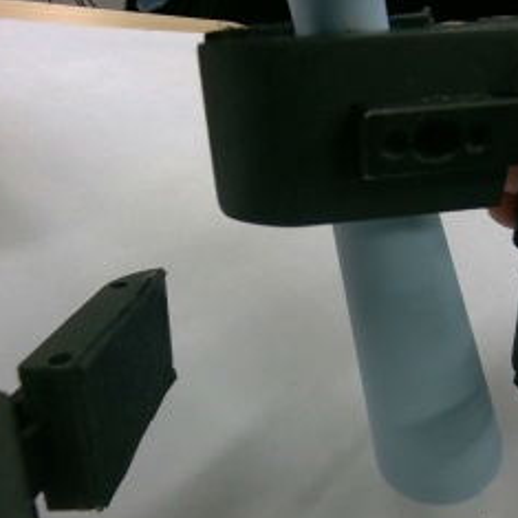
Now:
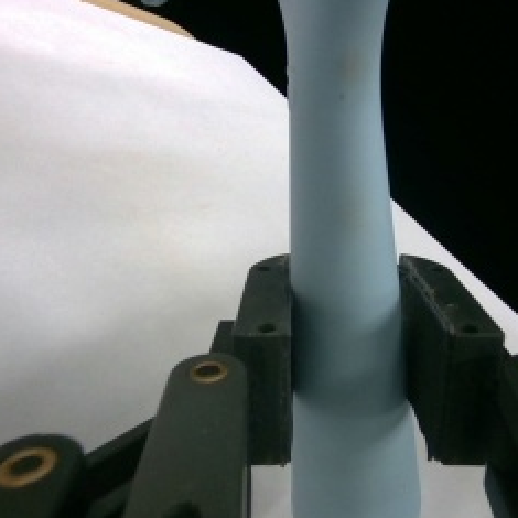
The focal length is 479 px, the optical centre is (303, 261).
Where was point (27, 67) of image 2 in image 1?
[110, 107]
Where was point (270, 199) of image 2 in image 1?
hidden
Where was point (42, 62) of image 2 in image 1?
[123, 99]
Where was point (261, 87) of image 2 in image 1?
hidden
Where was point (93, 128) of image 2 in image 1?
[173, 150]
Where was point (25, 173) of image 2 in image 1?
[120, 205]
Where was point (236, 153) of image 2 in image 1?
hidden
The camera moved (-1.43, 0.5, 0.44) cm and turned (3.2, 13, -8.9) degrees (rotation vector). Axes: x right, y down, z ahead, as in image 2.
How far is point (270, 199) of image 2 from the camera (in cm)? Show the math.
In image 1: hidden, so can't triangulate
Estimated depth ~ 29.8 cm
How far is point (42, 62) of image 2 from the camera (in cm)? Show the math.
In image 1: (123, 99)
Lens distortion: small
Without the rotation = (123, 99) rotated by (-3.2, -13, 8.9) degrees = (20, 75)
Disparity in x = 20 - 42 = -22 px
Pixels from centre = 20 - 303 = -283 px
Depth = (focal length * move right - pixels from centre * move ahead) / disparity = (479 * (-1.43) - (-283) * 0.44) / (-22) = (-684.97 - (-124.52)) / (-22) = -560.45 / (-22) = 25.5 cm
